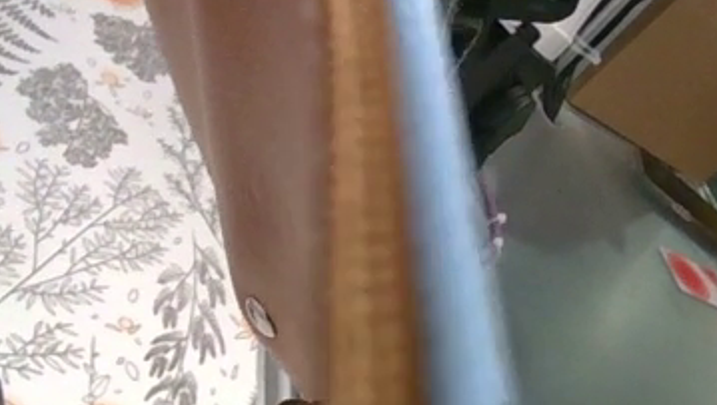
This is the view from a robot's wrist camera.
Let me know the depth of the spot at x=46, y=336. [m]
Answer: Around 0.351 meters.
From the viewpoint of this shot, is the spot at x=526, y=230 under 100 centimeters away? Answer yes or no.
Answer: Yes
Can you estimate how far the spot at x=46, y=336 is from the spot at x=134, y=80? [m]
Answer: I'd say 0.190 meters.
